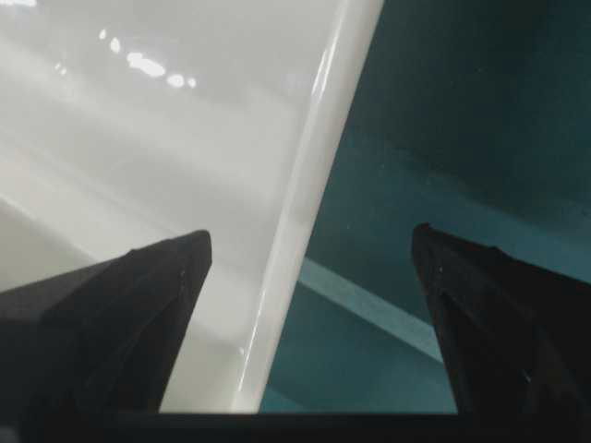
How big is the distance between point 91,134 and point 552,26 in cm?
17.1

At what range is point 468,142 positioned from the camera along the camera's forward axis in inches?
7.15

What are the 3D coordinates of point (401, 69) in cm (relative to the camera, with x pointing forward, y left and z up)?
(18.3, -3.3, 4.9)

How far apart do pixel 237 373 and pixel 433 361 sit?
3.40 inches

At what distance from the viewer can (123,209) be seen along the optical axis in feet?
0.819

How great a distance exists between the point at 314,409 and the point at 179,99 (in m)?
0.137

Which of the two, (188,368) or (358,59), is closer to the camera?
(358,59)

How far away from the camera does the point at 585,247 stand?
0.582 ft

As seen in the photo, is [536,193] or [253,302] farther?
[253,302]

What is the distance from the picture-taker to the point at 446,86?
17.9cm

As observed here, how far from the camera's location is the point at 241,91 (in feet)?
0.670

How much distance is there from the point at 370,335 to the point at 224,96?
102 mm

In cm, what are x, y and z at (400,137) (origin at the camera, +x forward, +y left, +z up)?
(19.1, -3.4, 2.9)

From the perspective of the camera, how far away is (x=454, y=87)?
0.583 ft

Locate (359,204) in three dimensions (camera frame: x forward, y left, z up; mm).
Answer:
(206, -23, 9)

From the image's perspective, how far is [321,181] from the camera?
0.672 ft

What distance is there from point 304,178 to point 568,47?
0.090 meters

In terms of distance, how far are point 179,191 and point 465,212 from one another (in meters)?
0.108

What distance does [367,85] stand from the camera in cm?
18.9

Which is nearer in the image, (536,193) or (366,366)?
(536,193)

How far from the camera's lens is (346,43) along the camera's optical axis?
0.600 feet
